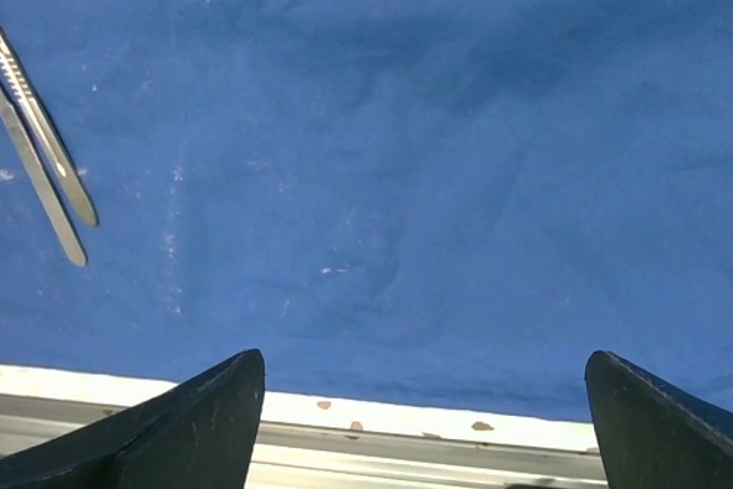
Prompt: After a 40 centimeters push forward along its pointing axis, is the end effector still shy of the thin silver instrument near (40,177)? Write 1 for yes and 0 for no.
Response: 0

Prompt: In the left-right direction, how far is the thin silver instrument near (40,177) from the fingers?
Response: left: 20.4 centimeters

